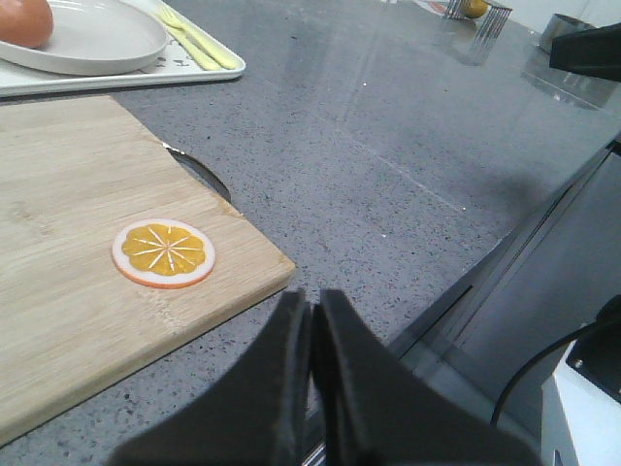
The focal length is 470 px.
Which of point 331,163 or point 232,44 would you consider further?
point 232,44

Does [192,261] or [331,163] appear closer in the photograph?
[192,261]

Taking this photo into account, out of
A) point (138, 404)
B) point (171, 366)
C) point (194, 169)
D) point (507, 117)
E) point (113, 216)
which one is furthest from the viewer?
point (507, 117)

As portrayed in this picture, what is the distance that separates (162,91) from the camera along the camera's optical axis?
0.482m

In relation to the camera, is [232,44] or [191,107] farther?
[232,44]

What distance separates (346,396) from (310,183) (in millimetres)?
354

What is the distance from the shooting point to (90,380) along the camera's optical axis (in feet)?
0.719

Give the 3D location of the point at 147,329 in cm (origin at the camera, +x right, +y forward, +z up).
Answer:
(-8.3, 24.4, -6.0)

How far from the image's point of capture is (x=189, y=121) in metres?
0.449

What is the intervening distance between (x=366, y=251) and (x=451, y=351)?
1.037 meters

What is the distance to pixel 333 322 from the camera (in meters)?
0.102

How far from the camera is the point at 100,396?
0.226 m

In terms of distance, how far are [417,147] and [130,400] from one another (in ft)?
1.380

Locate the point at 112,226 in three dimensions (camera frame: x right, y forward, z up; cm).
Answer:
(-12.1, 29.1, -0.9)

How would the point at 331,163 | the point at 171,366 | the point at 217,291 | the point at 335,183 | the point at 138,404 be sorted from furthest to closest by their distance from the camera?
the point at 331,163
the point at 335,183
the point at 217,291
the point at 171,366
the point at 138,404

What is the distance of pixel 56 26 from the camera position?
52.4cm

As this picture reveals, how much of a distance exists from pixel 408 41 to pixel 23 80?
733 mm

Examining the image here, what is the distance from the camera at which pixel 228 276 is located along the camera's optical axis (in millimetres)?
287

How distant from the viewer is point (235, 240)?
31.2 cm

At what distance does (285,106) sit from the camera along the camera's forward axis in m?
0.538

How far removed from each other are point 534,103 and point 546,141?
176mm

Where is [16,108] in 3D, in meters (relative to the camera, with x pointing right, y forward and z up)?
(-0.219, 0.356, 0.077)

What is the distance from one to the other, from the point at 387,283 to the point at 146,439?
0.971ft
